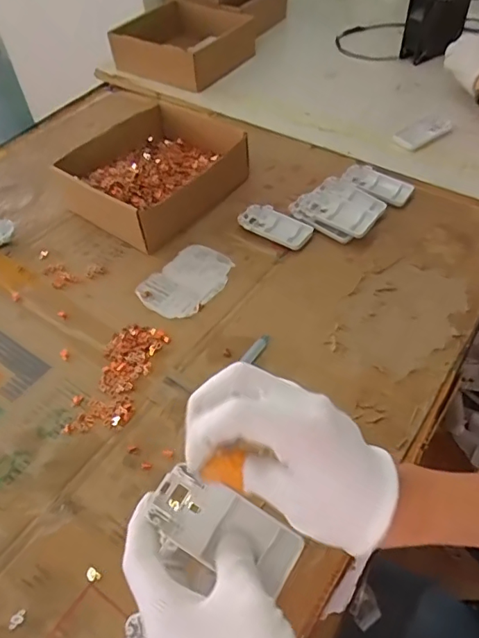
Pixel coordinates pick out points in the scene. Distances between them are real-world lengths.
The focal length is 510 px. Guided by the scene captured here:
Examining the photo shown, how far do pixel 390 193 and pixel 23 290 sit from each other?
1.608 ft

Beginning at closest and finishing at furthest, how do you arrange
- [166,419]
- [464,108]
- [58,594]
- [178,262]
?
1. [58,594]
2. [166,419]
3. [178,262]
4. [464,108]

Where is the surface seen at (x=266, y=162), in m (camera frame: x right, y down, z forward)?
(0.039, -0.228, 0.735)

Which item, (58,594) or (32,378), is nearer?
(58,594)

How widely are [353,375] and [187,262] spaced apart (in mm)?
246

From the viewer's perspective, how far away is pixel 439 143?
28.85 inches

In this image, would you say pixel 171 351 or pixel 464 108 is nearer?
pixel 171 351

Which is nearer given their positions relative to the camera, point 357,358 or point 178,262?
point 357,358

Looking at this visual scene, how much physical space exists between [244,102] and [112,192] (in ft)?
1.05

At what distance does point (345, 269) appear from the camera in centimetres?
60.8

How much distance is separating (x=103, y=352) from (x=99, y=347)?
1.0 cm

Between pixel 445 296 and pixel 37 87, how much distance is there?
4.012 feet

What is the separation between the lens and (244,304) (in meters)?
0.58

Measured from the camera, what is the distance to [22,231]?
2.200 feet

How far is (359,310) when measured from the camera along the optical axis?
573mm

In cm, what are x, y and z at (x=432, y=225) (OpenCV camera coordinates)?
(24.9, -12.1, 65.4)

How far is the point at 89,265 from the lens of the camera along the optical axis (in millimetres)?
626

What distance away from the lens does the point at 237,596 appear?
27.5 cm

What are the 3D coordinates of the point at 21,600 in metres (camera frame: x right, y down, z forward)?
(-0.171, 0.221, 0.396)

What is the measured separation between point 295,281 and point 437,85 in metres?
0.45

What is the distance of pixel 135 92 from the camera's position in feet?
2.97

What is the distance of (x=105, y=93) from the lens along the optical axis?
0.92 m

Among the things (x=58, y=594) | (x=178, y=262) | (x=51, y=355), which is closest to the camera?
(x=58, y=594)
